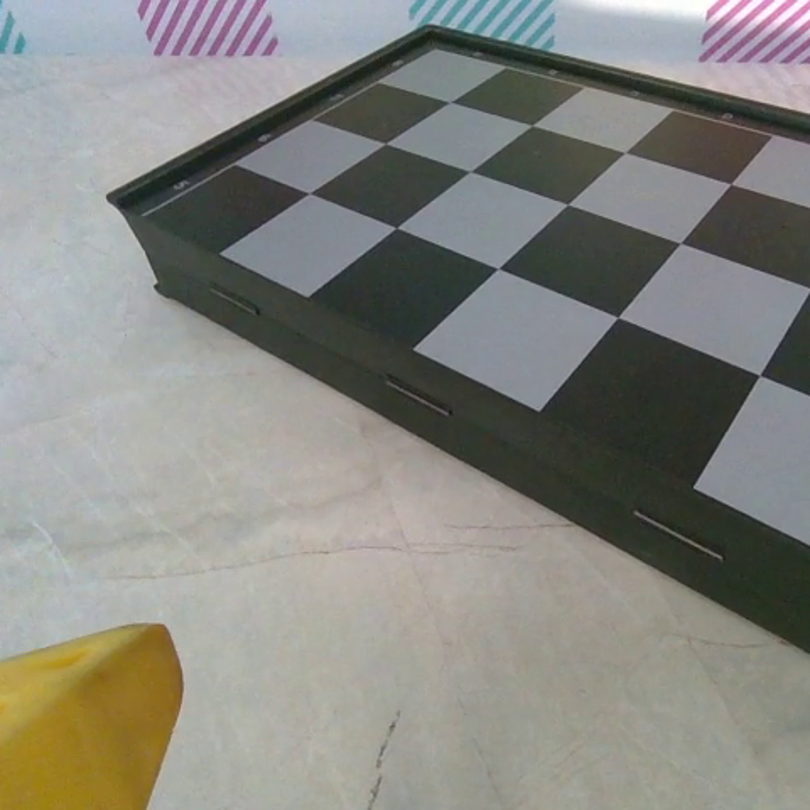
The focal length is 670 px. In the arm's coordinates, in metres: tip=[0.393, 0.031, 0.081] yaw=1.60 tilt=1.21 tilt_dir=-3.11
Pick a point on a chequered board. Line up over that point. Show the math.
Chequered board: pixel (640, 287)
Where the gripper would land: (513, 785)
Offset right in the picture ≈ 0.039 m
Offset up in the picture ≈ 0.116 m
Picture right, in the arm's axes = (cos(yaw), sin(yaw)) = (cos(1.60), sin(1.60)) = (-0.029, 1.000)
Picture up, in the arm's axes = (-sin(yaw), cos(yaw)) = (-1.000, -0.029)
Move = offset right × picture right + offset up × picture up = 0.039 × (-0.029, 1.000) + 0.116 × (-1.000, -0.029) = (-0.117, 0.036) m
Goal = tip + move = (0.393, 0.031) + (-0.117, 0.036) = (0.276, 0.067) m
Length of the move = √((-0.117)² + 0.036²) = 0.122 m
Lined up to begin with (within 0.02 m)? 0.122 ≥ 0.02, so no
